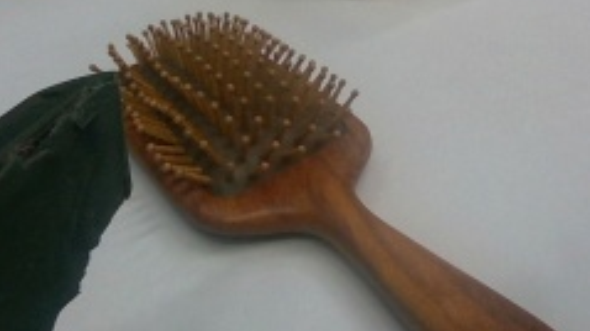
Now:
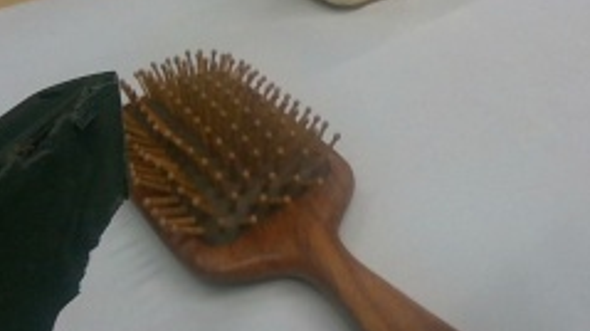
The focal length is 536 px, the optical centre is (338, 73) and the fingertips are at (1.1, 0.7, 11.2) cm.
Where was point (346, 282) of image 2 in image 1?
[364, 235]
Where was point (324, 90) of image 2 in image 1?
[340, 62]
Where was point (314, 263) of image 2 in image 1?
[329, 216]
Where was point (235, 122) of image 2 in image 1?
[249, 70]
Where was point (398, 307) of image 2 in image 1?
[421, 261]
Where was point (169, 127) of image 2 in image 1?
[177, 74]
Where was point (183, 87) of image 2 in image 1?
[194, 39]
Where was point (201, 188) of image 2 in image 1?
[209, 137]
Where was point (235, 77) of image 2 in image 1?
[249, 33]
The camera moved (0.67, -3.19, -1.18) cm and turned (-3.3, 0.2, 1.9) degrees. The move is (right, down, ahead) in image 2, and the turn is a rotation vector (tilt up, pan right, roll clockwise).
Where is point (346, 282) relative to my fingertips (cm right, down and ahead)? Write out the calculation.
Match in image 1: (364, 235)
Lens distortion: small
With the camera's turn undone = (364, 235) rotated by (3.3, -0.2, -1.9) degrees = (367, 201)
Shift in y = 201 - 282 = -81 px
Pixels from centre = 201 - 73 = 128 px
Depth = (focal length * move down - pixels from centre * move ahead) / shift = (536 * (-3.19) - 128 * (-1.18)) / (-81) = (-1709.84 - (-151.04)) / (-81) = -1558.8 / (-81) = 19.2 cm
Right of the camera = (x - centre x) * depth / focal length = (346 - 338) * 19.2 / 536 = 0.3 cm
Down from the camera = (y - centre y) * depth / focal length = (282 - 73) * 19.2 / 536 = 7.5 cm
From the fingertips = (right, down, depth) - fingertips = (0.3, 7.5, 19.2) - (1.1, 0.7, 11.2) = (-0.8, 6.8, 8.0) cm
Is that point where the fingertips would close? no
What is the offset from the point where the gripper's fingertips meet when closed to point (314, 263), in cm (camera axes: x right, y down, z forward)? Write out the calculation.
Match in image 1: (329, 216)
Lens distortion: small
With the camera's turn undone = (329, 216) rotated by (3.3, -0.2, -1.9) degrees = (331, 184)
Shift in y = 184 - 263 = -79 px
Pixels from centre = 184 - 73 = 111 px
Depth = (focal length * move down - pixels from centre * move ahead) / shift = (536 * (-3.19) - 111 * (-1.18)) / (-79) = (-1709.84 - (-130.98)) / (-79) = -1578.86 / (-79) = 20.0 cm
Right of the camera = (x - centre x) * depth / focal length = (314 - 338) * 20.0 / 536 = -0.9 cm
Down from the camera = (y - centre y) * depth / focal length = (263 - 73) * 20.0 / 536 = 7.1 cm
From the fingertips = (right, down, depth) - fingertips = (-0.9, 7.1, 20.0) - (1.1, 0.7, 11.2) = (-2.0, 6.4, 8.8) cm
Is that point where the fingertips would close? no
